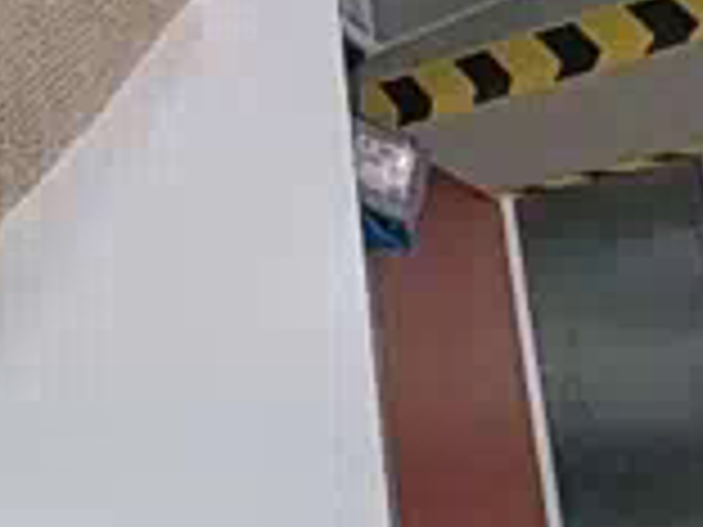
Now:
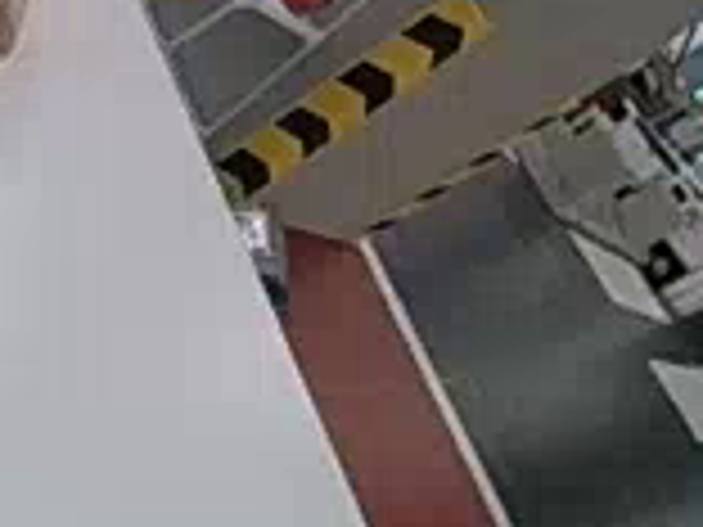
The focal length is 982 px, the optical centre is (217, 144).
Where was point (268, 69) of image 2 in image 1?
[464, 1]
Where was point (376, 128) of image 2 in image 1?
[561, 96]
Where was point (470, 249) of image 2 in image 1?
[614, 229]
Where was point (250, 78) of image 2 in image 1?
[442, 4]
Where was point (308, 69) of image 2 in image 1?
[509, 14]
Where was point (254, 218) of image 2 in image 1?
[401, 154]
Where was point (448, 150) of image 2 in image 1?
[631, 140]
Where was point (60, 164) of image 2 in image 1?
[161, 304]
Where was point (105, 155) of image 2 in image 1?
[230, 283]
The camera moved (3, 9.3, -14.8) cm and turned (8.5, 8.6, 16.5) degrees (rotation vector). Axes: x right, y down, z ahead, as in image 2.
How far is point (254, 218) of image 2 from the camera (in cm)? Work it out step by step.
Match in image 1: (401, 154)
Lens distortion: small
Corrected for the turn = (401, 154) rotated by (-8.5, -8.6, -16.5) degrees = (270, 266)
Shift in y = 266 − 218 = 48 px
Pixels from centre = 266 − 144 = 122 px
Depth = (focal length × move down − pixels from centre × move ahead) / shift = (982 × 9.3 − 122 × (-14.8)) / 48 = (9132.6 − (-1805.6)) / 48 = 10938.2 / 48 = 227.9 cm
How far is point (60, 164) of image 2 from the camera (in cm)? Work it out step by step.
Match in image 1: (161, 304)
Lens distortion: small
Corrected for the turn = (161, 304) rotated by (-8.5, -8.6, -16.5) degrees = (80, 493)
Shift in y = 493 − 164 = 329 px
Pixels from centre = 493 − 144 = 349 px
Depth = (focal length × move down − pixels from centre × move ahead) / shift = (982 × 9.3 − 349 × (-14.8)) / 329 = (9132.6 − (-5165.2)) / 329 = 14297.8 / 329 = 43.5 cm
